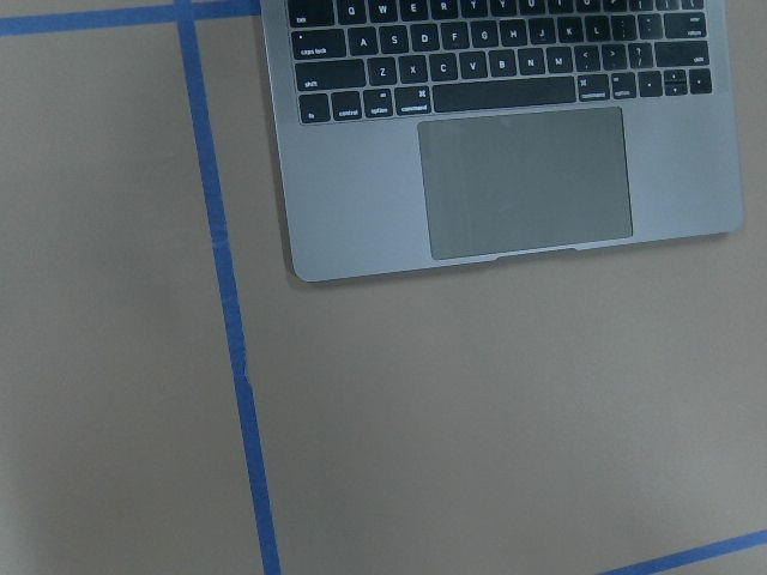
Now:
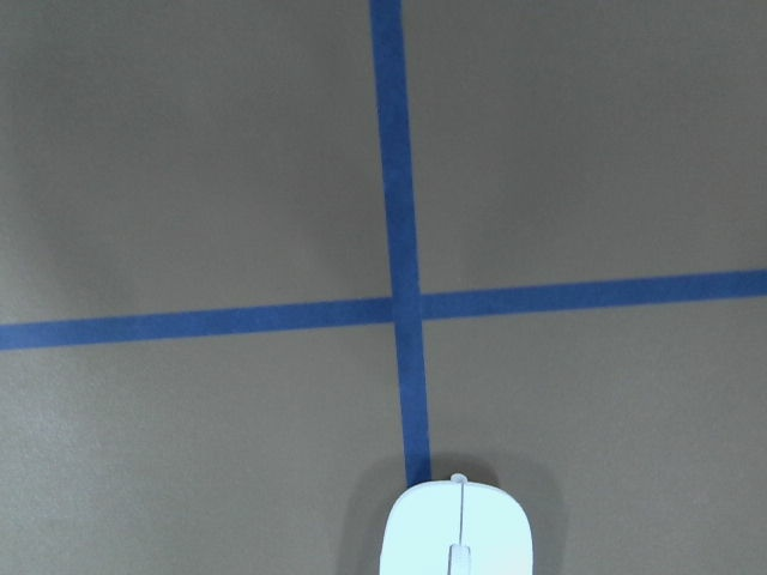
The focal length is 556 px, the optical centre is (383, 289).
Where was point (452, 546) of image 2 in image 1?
out of view
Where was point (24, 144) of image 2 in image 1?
out of view
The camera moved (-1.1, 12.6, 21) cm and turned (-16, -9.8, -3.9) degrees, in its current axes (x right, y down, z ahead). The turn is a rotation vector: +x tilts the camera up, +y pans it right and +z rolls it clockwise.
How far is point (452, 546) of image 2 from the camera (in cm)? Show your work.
In image 1: out of view, so can't triangulate
Depth ≈ 19.2 cm
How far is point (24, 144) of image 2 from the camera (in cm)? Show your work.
In image 1: out of view, so can't triangulate
Depth ≈ 18.0 cm
